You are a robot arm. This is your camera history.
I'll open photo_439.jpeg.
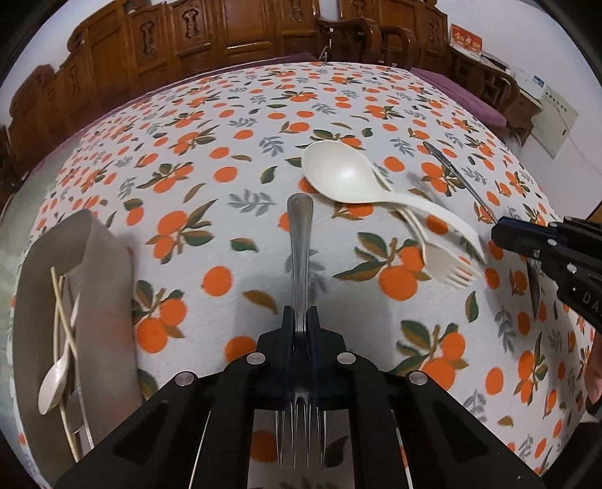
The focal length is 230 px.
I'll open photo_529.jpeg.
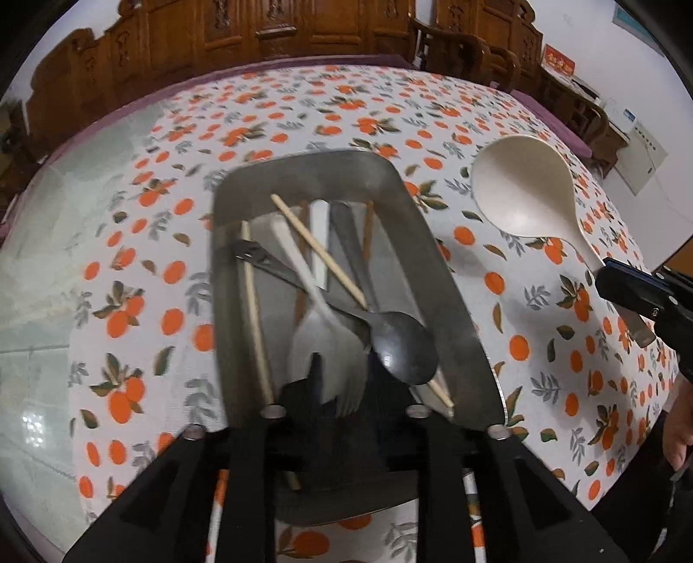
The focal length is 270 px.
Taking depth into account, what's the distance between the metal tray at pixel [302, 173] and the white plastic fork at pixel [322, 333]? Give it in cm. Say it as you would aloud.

Twelve centimetres

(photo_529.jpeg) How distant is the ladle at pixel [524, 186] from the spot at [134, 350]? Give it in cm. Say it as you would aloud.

Twenty-seven centimetres

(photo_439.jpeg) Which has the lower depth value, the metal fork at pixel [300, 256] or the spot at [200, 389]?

The spot at [200, 389]

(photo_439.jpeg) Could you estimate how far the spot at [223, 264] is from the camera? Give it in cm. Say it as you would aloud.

Fifteen centimetres

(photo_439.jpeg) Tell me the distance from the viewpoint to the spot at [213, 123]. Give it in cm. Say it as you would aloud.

Twenty-four centimetres

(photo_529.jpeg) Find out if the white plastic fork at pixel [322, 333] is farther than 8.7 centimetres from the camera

Yes

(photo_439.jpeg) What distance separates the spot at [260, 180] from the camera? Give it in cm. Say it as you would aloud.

Nineteen centimetres

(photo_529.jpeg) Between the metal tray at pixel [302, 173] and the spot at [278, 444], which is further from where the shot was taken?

The metal tray at pixel [302, 173]

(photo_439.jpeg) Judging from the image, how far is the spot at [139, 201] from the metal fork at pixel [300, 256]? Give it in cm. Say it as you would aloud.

Seventeen centimetres

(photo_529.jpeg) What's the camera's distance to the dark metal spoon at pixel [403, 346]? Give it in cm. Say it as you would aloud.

Fifteen centimetres

